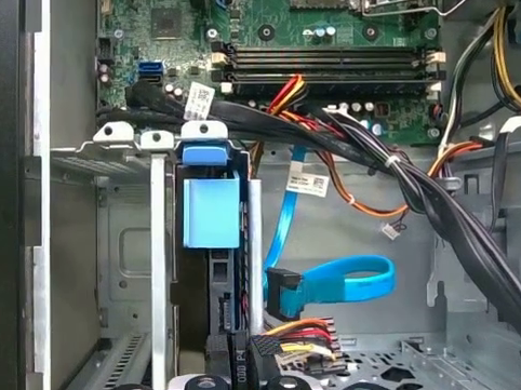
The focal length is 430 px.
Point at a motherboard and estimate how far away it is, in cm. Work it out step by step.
Location: (232, 10)
Endpoints: (98, 35), (439, 35)
Apparent size = 439 - 98 = 341 px
Actual size ~ 24.3 cm
Distance from the camera = focal length * actual size / apparent size = 430 * 24.3 / 341 = 30.6 cm
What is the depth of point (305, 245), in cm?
31.9
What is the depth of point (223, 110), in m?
0.232
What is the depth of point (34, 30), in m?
0.152
